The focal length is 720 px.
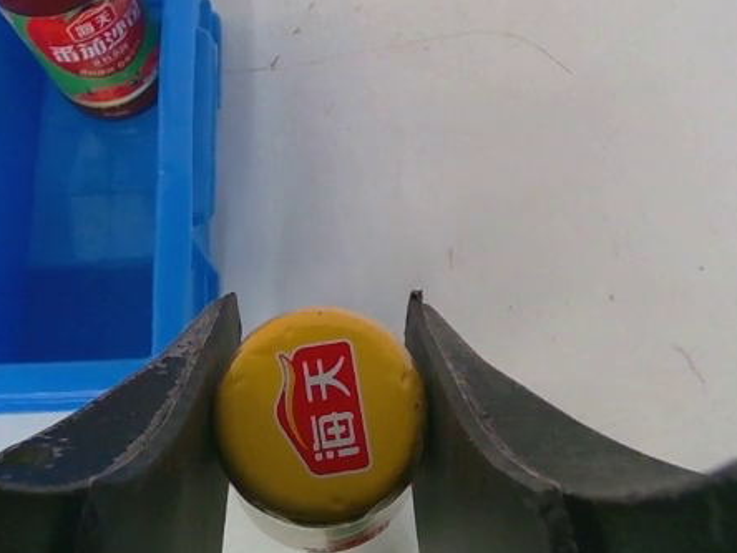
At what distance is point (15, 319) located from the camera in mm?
289

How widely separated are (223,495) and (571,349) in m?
0.214

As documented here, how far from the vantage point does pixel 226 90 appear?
13.09 inches

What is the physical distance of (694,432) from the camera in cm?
29.2

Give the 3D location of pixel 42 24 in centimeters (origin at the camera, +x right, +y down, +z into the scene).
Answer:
(-11.8, -9.1, 24.8)

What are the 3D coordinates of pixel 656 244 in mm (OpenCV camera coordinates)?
(123, -14, 312)

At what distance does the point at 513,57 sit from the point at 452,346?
0.836 ft

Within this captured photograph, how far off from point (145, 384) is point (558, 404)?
22.6 cm

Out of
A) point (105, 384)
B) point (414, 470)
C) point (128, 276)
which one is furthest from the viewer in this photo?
point (128, 276)

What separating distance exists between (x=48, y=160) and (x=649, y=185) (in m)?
0.270

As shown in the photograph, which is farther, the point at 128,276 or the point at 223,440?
the point at 128,276

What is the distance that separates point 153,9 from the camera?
0.316 metres

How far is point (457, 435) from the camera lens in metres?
0.087

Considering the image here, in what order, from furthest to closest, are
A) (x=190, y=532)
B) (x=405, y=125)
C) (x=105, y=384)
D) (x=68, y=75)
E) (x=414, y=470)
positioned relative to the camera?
(x=405, y=125), (x=68, y=75), (x=105, y=384), (x=414, y=470), (x=190, y=532)

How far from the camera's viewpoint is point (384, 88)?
332 millimetres

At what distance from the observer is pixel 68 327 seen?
297mm

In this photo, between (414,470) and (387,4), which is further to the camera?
(387,4)

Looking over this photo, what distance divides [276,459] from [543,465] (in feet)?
0.146

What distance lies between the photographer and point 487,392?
9.8cm

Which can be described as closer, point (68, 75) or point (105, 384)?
point (105, 384)

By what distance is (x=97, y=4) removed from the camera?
249 mm

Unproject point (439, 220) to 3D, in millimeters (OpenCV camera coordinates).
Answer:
(30, -25, 315)

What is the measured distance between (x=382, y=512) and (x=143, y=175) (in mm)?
246
